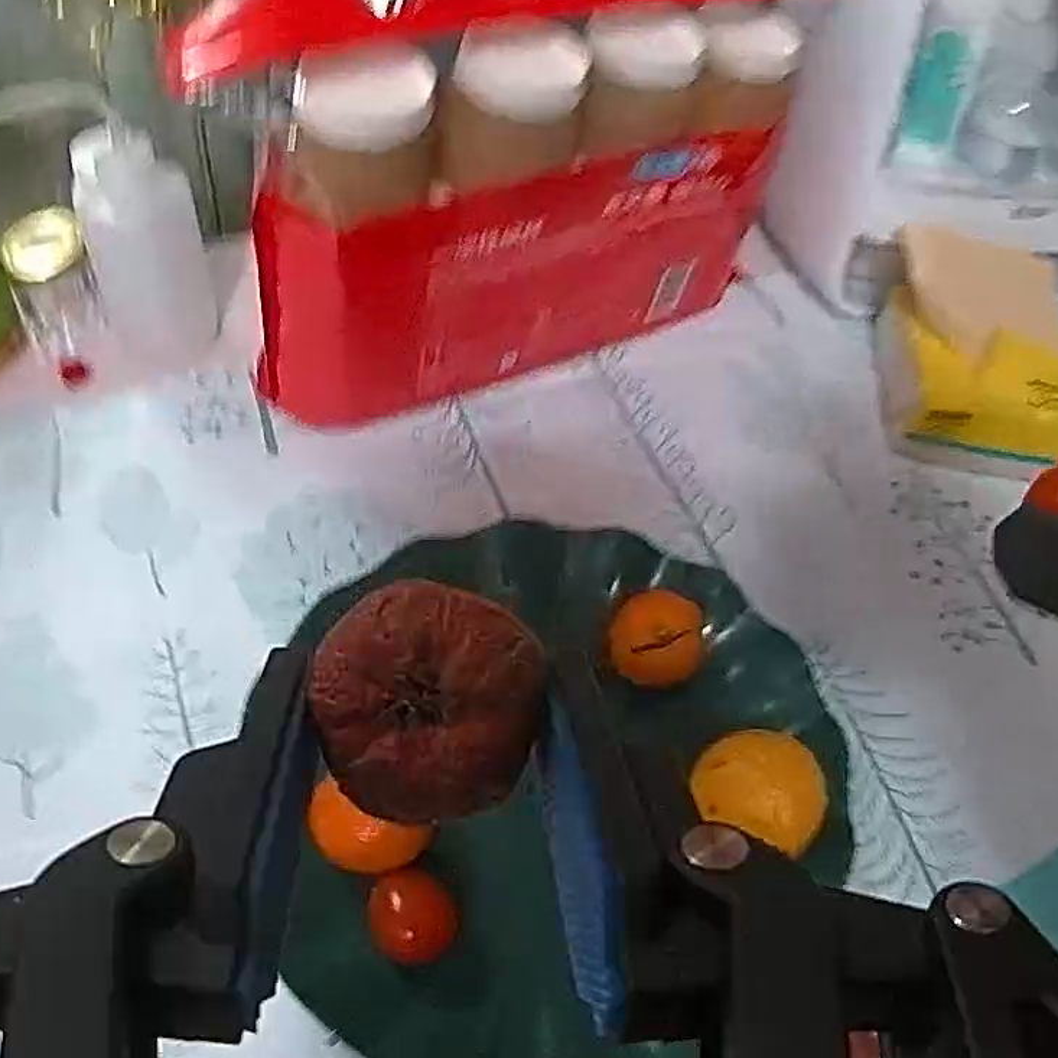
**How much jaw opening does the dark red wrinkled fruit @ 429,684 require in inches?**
1.2 in

